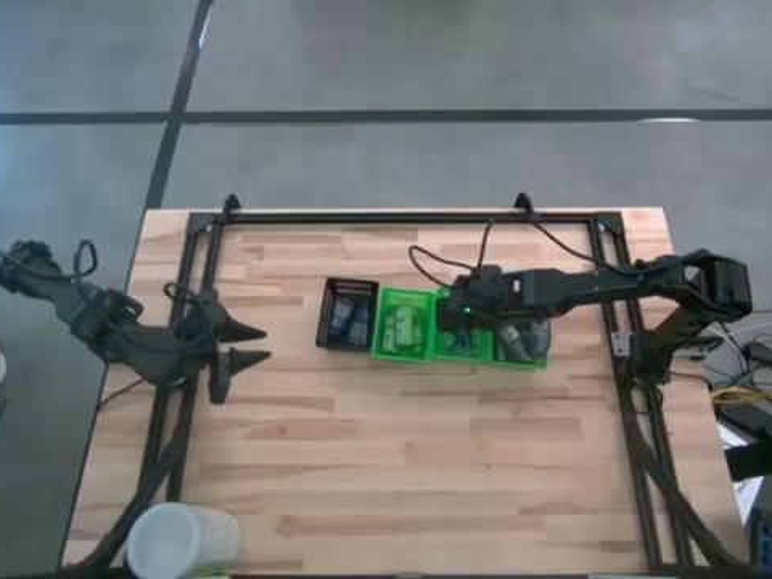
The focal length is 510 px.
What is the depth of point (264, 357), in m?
0.80
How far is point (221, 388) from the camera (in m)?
0.70
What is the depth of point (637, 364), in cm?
90.4
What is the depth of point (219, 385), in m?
0.70
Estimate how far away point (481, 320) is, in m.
0.91
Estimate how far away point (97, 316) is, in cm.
67.5
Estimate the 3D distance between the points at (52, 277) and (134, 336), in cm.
19.9
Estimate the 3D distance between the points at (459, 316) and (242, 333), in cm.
37.2
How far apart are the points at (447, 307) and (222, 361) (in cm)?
39.0
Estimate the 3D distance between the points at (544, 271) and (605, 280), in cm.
9.1
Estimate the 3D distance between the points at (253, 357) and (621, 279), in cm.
54.6
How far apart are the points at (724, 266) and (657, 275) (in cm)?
9.4
